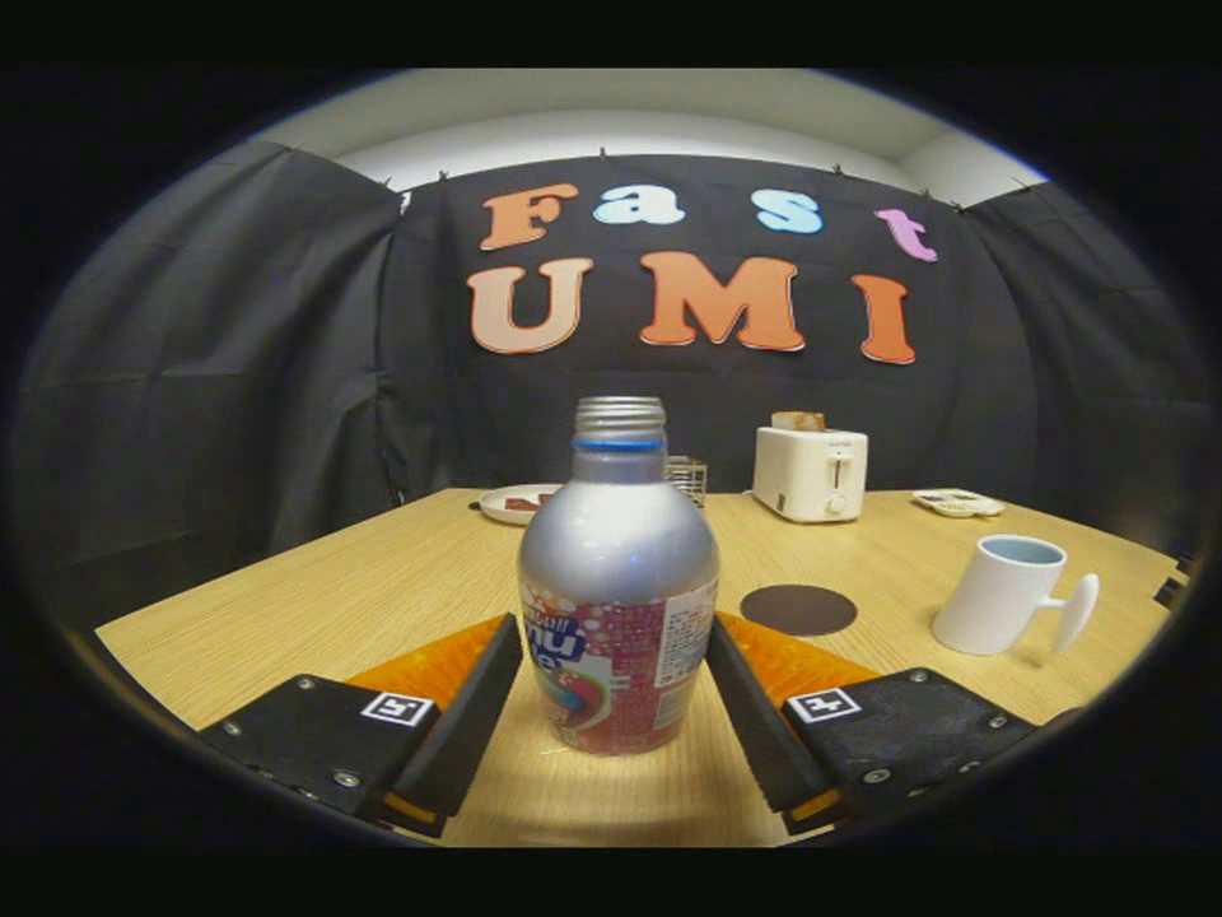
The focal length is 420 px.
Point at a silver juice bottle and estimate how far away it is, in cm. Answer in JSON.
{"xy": [616, 600], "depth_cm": 11.5}
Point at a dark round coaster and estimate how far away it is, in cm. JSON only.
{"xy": [798, 610], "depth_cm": 28.8}
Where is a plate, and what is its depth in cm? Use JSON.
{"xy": [500, 510], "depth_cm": 56.1}
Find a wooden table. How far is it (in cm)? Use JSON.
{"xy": [346, 587], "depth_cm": 33.9}
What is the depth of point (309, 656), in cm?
21.6
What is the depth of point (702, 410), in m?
0.806
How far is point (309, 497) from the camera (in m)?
0.752
